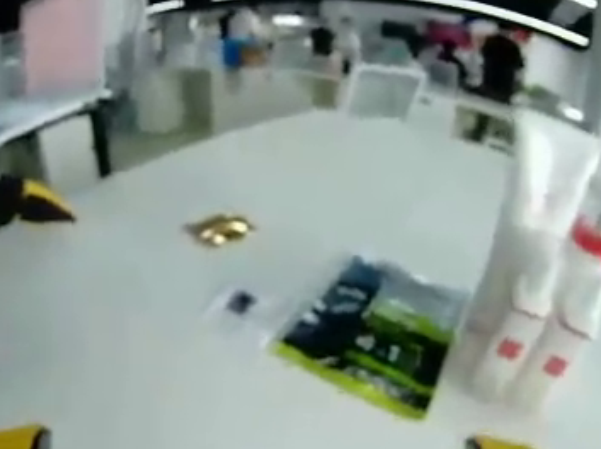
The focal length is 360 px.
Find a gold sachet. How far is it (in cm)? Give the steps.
Pixel: (222, 228)
Edge pixels: (192, 237), (249, 221)
Size in pixels = √((249 − 192)² + (237 − 221)²) = 59 px
Physical size ≈ 7.0 cm
Distance from the camera = focal length × physical size / size in pixels = 360 × 7.0 / 59 = 42.7 cm
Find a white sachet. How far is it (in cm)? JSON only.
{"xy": [239, 306], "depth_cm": 30.0}
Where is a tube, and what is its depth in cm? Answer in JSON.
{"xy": [525, 254], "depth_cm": 17.4}
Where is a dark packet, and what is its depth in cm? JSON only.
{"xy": [372, 332], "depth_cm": 26.8}
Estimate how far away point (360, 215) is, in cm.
43.9
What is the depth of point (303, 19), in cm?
409.6
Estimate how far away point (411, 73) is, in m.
1.476
